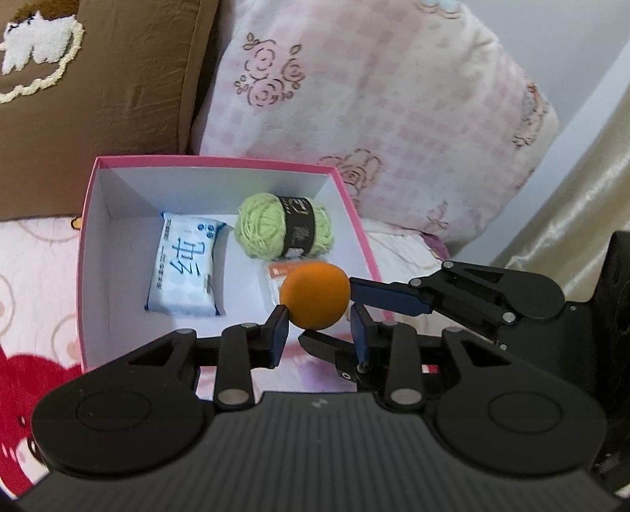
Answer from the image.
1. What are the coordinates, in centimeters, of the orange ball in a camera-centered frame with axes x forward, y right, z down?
[15.6, -0.3, 2.4]
